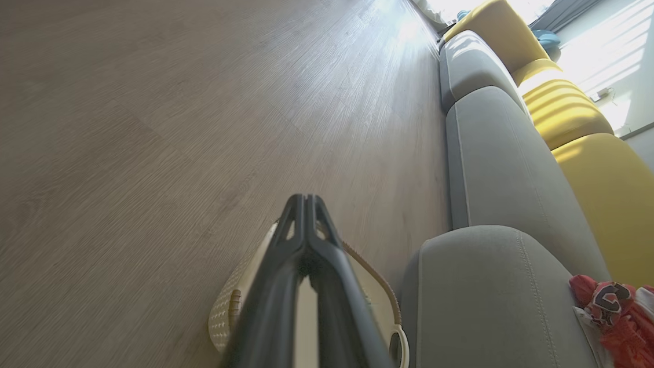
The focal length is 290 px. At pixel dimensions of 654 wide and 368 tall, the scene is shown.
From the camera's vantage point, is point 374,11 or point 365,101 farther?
point 374,11

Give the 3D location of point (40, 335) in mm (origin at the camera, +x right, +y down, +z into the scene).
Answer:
(-353, 189, 322)

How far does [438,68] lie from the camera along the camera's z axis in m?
2.437

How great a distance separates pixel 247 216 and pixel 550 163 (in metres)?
1.318

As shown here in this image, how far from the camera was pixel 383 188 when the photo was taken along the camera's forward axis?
978 millimetres

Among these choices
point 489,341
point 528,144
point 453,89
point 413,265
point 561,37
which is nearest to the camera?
point 489,341

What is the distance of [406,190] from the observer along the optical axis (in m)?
1.080

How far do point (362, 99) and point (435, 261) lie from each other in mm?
753

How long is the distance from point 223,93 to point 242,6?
0.456m

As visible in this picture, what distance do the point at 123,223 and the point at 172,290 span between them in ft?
0.433

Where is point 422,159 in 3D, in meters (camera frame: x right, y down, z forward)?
(0.434, -0.115, 1.308)

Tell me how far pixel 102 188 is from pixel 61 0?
44.1 centimetres

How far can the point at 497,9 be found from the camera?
2.448 m

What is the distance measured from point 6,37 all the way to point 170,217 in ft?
1.413

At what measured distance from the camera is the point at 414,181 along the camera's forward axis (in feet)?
3.789

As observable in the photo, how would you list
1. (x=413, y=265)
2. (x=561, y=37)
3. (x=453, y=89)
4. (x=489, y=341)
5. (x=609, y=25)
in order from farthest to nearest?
(x=561, y=37), (x=609, y=25), (x=453, y=89), (x=413, y=265), (x=489, y=341)

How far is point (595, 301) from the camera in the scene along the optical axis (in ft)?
1.621

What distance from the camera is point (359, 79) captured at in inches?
49.92

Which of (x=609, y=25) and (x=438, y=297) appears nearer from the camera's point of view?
(x=438, y=297)

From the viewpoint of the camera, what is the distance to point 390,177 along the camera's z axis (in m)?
1.044

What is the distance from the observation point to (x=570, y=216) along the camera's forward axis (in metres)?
0.955

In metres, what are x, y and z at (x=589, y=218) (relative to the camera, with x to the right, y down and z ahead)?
(1.192, 0.158, 1.303)
